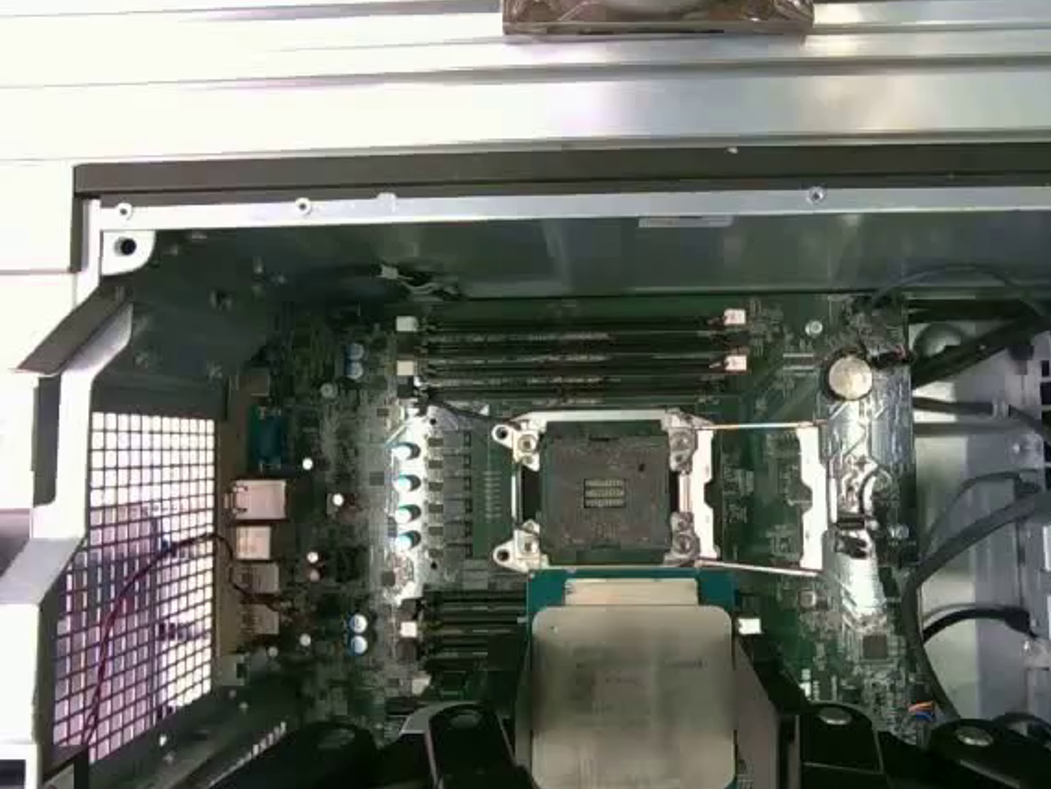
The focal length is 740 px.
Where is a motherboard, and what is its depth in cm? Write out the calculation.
Pixel: (470, 448)
Edge pixels: (286, 518), (911, 516)
Apparent size = √((911 − 286)² + (518 − 516)²) = 625 px
Actual size ≈ 28.2 cm
Depth = focal length × actual size / apparent size = 740 × 28.2 / 625 = 33.4 cm
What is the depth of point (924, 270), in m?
0.303
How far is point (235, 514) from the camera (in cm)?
31.0
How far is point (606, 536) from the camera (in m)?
0.332
